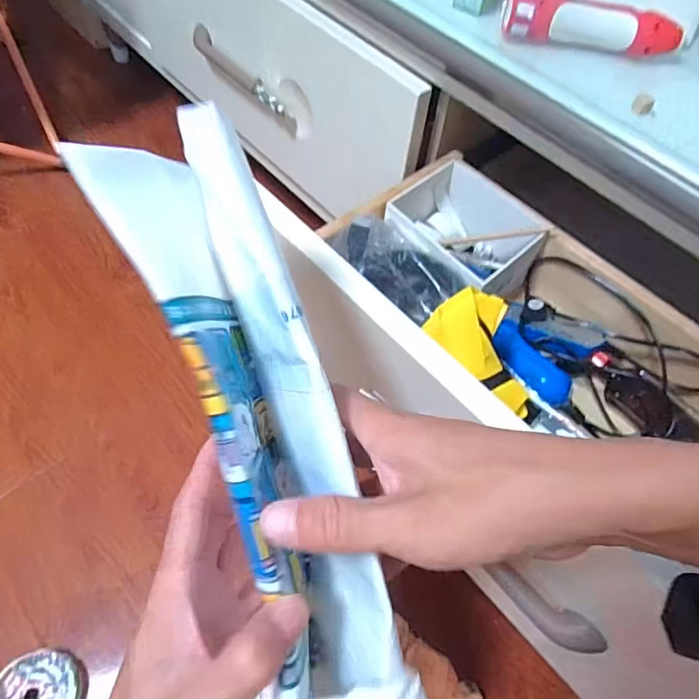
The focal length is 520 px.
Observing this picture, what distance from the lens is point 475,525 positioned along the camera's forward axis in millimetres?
190

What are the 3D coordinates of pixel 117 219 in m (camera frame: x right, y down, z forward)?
(-0.098, -0.055, 0.220)

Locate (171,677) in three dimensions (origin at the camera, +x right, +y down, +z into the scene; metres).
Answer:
(-0.074, 0.137, 0.217)

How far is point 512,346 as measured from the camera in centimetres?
48.4

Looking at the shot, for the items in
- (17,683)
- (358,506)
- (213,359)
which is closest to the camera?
(358,506)

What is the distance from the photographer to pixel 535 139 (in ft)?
1.444

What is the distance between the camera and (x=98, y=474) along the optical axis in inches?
25.50

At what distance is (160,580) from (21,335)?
64.0 cm

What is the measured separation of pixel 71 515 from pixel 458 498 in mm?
584

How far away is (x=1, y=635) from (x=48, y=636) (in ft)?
0.160

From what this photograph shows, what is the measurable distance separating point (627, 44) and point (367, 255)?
0.835 feet

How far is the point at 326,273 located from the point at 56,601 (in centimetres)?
50.0

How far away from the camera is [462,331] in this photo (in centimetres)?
38.2

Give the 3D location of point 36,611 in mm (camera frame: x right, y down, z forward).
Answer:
(-340, 285, 567)

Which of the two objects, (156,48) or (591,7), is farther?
(156,48)

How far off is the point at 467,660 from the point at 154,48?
1008mm

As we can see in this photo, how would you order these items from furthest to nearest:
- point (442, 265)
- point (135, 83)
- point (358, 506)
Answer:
1. point (135, 83)
2. point (442, 265)
3. point (358, 506)

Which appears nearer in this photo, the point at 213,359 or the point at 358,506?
the point at 358,506

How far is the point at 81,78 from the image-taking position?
43.23 inches

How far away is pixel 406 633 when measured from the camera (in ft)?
1.821

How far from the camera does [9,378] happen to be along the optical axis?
27.73 inches

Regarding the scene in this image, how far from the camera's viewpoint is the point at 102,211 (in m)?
0.216

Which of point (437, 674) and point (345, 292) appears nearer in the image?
point (345, 292)
